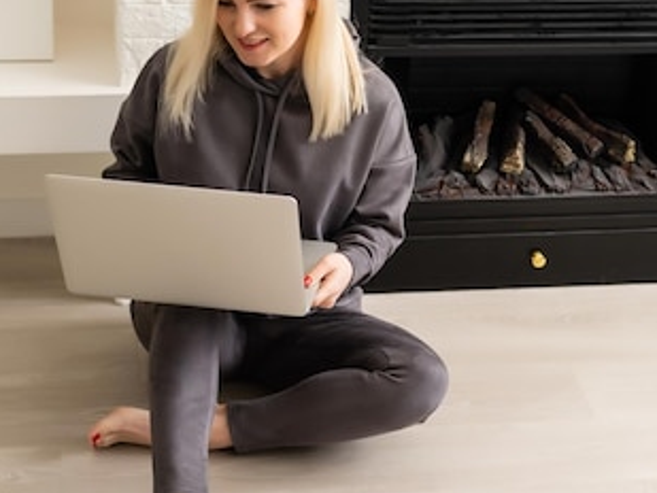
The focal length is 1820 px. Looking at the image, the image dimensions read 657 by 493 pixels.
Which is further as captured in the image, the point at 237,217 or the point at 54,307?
the point at 54,307

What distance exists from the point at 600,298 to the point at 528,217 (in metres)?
0.21

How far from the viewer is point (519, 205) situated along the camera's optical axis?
11.4 ft

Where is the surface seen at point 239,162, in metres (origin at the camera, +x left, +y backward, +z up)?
(0.14, -2.90, 0.13)

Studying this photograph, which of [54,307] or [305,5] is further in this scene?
[54,307]

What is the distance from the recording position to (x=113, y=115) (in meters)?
3.25

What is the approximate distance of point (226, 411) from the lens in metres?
2.92

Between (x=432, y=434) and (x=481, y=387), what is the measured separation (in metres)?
0.18

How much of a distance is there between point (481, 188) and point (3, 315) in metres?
0.92

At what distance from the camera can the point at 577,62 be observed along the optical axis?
146 inches

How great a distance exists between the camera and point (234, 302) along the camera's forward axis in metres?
2.77

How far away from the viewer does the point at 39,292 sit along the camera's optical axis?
343 centimetres

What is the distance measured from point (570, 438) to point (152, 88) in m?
0.90

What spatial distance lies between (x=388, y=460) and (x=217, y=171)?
0.54 metres

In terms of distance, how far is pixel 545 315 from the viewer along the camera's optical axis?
3435 millimetres

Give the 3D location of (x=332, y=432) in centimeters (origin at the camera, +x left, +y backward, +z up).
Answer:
(-1, -289, -29)

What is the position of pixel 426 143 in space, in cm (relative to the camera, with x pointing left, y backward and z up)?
(-19, -355, 20)

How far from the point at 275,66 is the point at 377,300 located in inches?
28.9

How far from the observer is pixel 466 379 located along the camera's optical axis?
3.19 metres

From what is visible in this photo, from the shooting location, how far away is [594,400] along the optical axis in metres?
3.14

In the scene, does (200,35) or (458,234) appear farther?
(458,234)
